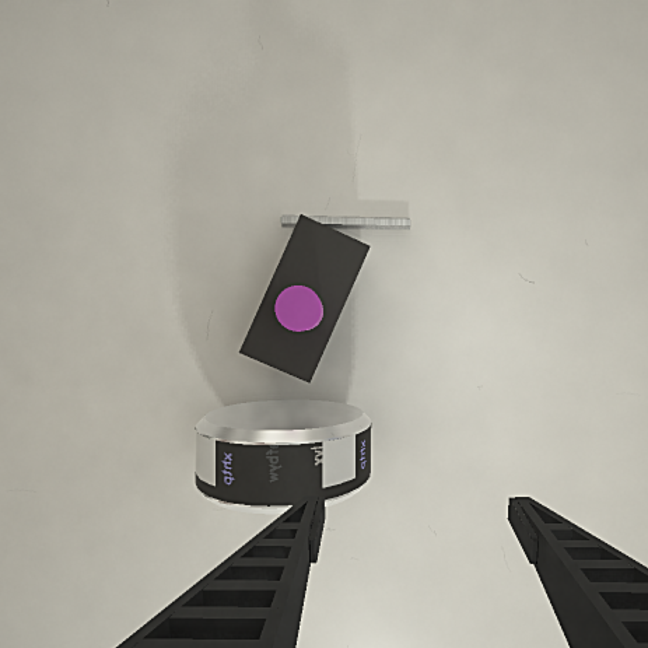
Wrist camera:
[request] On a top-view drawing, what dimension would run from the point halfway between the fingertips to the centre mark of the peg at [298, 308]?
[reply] ~2.6 inches
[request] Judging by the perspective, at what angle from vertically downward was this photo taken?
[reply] ~1°
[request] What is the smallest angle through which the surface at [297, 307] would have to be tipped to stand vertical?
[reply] ~90°
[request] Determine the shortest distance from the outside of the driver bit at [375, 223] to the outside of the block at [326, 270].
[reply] ~0.2 inches
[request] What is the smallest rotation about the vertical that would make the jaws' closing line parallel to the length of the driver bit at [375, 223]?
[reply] ~0°
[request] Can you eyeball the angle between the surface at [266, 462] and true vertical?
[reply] ~85°
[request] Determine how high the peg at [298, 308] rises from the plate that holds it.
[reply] ~1.4 inches
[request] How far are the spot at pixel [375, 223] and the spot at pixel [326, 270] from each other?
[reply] ~2.6 inches
